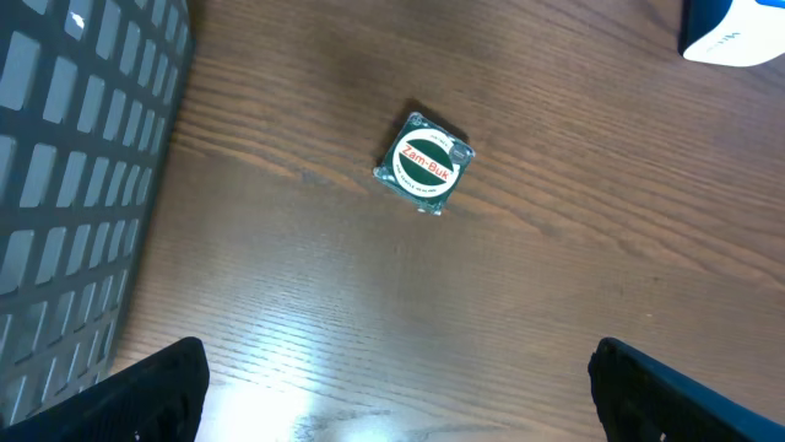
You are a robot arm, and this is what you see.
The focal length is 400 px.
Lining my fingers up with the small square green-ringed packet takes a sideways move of 2.8 centimetres to the right.
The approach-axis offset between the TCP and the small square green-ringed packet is 24.4 centimetres.
